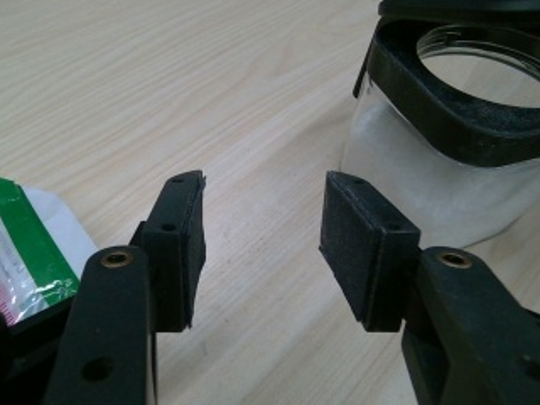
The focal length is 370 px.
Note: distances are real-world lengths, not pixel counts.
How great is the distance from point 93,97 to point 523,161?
0.248 m

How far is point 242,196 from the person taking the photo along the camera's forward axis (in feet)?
0.657

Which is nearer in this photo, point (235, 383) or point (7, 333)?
point (7, 333)

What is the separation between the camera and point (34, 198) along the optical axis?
0.467ft

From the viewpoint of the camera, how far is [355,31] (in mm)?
317

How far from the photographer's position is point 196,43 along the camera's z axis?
29.7 centimetres

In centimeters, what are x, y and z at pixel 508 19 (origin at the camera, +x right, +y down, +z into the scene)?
(7.6, -5.9, 12.3)

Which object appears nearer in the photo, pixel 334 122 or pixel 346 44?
pixel 334 122

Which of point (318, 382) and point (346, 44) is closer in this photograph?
point (318, 382)

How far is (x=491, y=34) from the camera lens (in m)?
0.161

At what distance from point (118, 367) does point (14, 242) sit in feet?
0.342

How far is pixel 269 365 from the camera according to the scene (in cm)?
14.8

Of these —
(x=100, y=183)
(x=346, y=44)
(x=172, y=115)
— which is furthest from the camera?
(x=346, y=44)

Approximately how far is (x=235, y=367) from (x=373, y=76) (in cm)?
13.1

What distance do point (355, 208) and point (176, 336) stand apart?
103 millimetres

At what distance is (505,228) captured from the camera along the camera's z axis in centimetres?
18.5

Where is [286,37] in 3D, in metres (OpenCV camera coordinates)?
(0.013, -0.137, 0.306)

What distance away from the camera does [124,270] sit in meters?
0.069

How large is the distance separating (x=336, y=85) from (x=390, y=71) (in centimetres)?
12.9

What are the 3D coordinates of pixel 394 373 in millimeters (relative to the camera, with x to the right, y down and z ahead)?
(49, 68, 150)

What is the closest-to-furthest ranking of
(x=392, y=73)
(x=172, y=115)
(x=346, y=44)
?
(x=392, y=73), (x=172, y=115), (x=346, y=44)

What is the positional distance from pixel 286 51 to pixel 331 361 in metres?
0.235

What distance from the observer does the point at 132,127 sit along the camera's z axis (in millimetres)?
231
